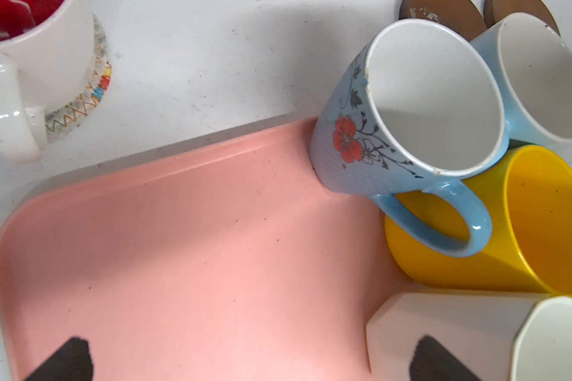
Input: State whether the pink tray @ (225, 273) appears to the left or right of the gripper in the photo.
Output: Left
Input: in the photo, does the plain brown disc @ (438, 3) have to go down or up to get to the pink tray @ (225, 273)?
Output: Down
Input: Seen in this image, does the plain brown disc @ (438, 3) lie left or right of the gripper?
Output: Right
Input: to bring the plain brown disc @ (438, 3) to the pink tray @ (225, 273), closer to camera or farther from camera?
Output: Closer
